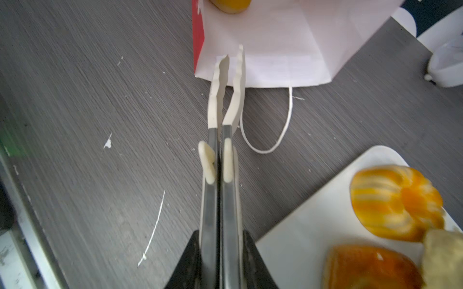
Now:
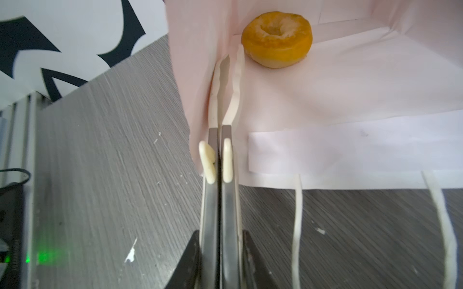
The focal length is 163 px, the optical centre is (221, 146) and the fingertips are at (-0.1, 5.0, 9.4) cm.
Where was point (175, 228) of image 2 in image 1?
[143, 126]
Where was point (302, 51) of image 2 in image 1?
[245, 2]
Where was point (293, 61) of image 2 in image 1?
[239, 10]
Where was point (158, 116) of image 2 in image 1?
[118, 41]
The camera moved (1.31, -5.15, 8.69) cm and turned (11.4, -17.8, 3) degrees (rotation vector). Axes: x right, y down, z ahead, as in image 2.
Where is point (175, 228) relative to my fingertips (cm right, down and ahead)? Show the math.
In image 1: (143, 126)
Lens distortion: small, but non-square pixels can throw off triangulation
Estimated depth ≈ 16.3 cm
Right of the camera ≈ -4.6 cm
Down from the camera ≈ 7.7 cm
Offset = (right, down, depth) - fingertips = (-4.6, 7.7, 16.3) - (-0.1, 5.0, 9.4) = (-4.5, 2.7, 6.9) cm
If I closed now, would that point be between the fingertips? no
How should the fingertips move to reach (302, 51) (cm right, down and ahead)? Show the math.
In image 1: (245, 2)
Lens distortion: small, but non-square pixels can throw off triangulation
Estimated depth ≈ 19.3 cm
Right of the camera ≈ 9.6 cm
Down from the camera ≈ -10.6 cm
Offset = (right, down, depth) - fingertips = (9.6, -10.6, 19.3) - (-0.1, 5.0, 9.4) = (9.7, -15.6, 9.9) cm
If I closed now, would that point be between the fingertips? no
